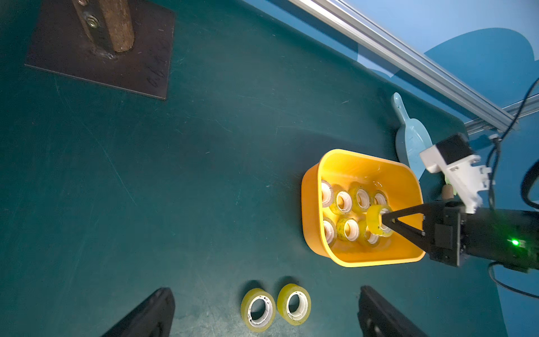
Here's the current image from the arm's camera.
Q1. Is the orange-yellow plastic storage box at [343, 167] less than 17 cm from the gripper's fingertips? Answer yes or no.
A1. no

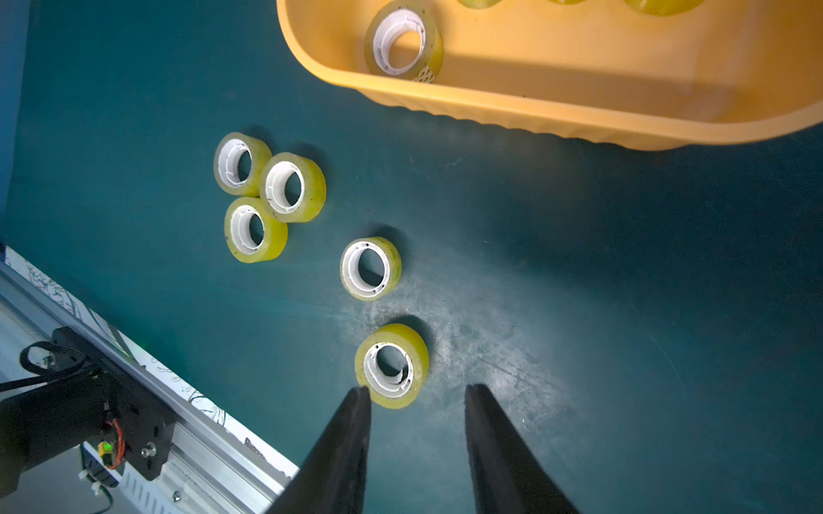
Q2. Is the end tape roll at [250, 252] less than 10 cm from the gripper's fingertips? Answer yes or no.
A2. no

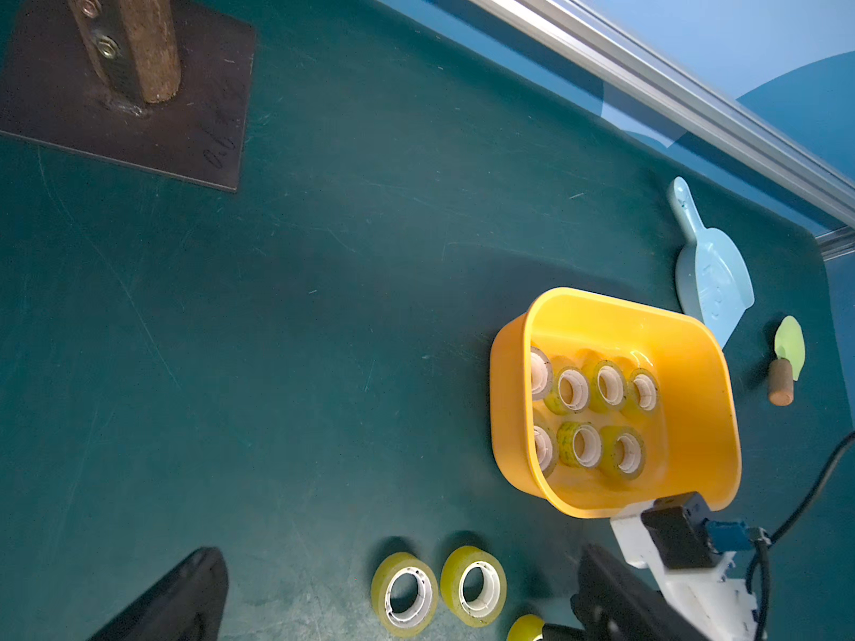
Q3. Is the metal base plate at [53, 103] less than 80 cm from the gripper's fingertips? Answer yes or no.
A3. yes

